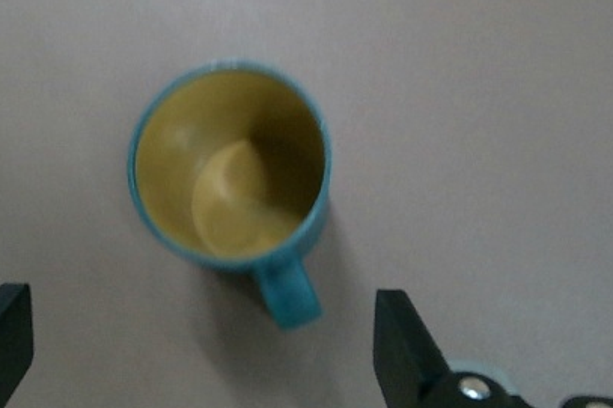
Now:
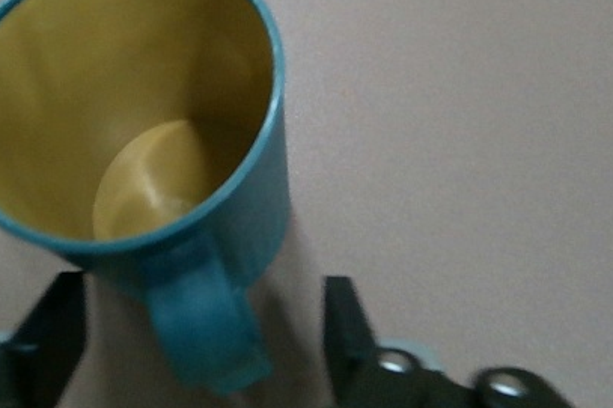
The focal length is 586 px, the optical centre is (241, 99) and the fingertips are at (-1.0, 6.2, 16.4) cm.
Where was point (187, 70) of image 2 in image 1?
[250, 117]
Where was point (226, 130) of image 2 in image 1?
[279, 146]
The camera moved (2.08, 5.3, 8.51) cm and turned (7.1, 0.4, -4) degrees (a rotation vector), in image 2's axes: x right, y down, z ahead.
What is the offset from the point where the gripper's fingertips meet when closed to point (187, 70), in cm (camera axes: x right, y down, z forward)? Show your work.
Same point in image 1: (250, 117)
Lens distortion: small
Corrected for the turn = (250, 117) rotated by (-7.1, -0.4, 4) degrees = (242, 191)
Disparity in y = 191 - 70 = 121 px
Pixels from centre = 191 - 99 = 92 px
Depth = (focal length · move down - pixels from centre · move ahead) / disparity = (586 · 5.3 - 92 · 8.51) / 121 = (3105.8 - 782.92) / 121 = 2322.88 / 121 = 19.2 cm
Right of the camera = (x - centre x) · depth / focal length = (187 - 241) · 19.2 / 586 = -1.8 cm
Down from the camera = (y - centre y) · depth / focal length = (70 - 99) · 19.2 / 586 = -1.0 cm
Offset = (right, down, depth) - fingertips = (-1.8, -1.0, 19.2) - (-1.0, 6.2, 16.4) = (-0.8, -7.2, 2.8) cm
If I closed now, would that point be between the fingertips? no
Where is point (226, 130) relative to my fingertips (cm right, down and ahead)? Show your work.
Same point in image 1: (279, 146)
Lens distortion: small
Corrected for the turn = (279, 146) rotated by (-7.1, -0.4, 4) degrees = (270, 223)
Disparity in y = 223 - 130 = 93 px
Pixels from centre = 223 - 99 = 124 px
Depth = (focal length · move down - pixels from centre · move ahead) / disparity = (586 · 5.3 - 124 · 8.51) / 93 = (3105.8 - 1055.24) / 93 = 2050.56 / 93 = 22.0 cm
Right of the camera = (x - centre x) · depth / focal length = (226 - 241) · 22.0 / 586 = -0.6 cm
Down from the camera = (y - centre y) · depth / focal length = (130 - 99) · 22.0 / 586 = 1.2 cm
Offset = (right, down, depth) - fingertips = (-0.6, 1.2, 22.0) - (-1.0, 6.2, 16.4) = (0.4, -5.0, 5.6) cm
If I closed now, would that point be between the fingertips? no
